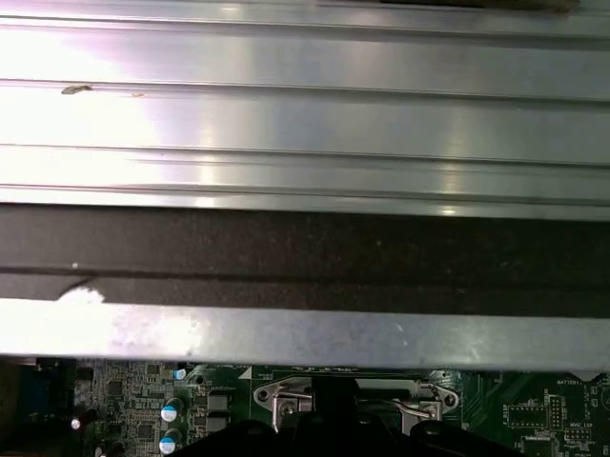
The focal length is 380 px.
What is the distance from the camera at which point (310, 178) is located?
0.232 meters

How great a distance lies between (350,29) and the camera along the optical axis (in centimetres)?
22.9

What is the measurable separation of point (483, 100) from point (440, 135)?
1.35 inches

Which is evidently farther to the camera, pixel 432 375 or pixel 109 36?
pixel 109 36

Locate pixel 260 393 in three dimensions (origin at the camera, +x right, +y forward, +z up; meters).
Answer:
(-0.022, 0.190, -0.081)

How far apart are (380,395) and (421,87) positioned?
0.584 feet

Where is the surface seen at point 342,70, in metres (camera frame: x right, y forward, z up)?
(0.023, 0.228, 0.099)

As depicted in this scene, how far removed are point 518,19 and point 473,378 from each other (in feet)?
0.699

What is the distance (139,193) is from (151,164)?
20 millimetres

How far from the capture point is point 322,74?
22.8 cm

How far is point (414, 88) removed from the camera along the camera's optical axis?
0.228 metres

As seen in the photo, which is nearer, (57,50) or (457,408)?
(457,408)

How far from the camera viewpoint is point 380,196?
0.232 metres

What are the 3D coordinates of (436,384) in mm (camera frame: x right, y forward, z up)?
(66, 189, -76)

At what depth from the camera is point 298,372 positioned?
0.619 feet

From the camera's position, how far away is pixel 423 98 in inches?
8.98

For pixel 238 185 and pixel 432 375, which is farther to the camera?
pixel 238 185

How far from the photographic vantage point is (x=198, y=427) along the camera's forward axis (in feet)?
0.615

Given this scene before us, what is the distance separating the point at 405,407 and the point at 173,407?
0.112 meters

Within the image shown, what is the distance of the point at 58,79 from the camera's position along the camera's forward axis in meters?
0.228

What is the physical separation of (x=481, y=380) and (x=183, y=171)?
20.5 centimetres
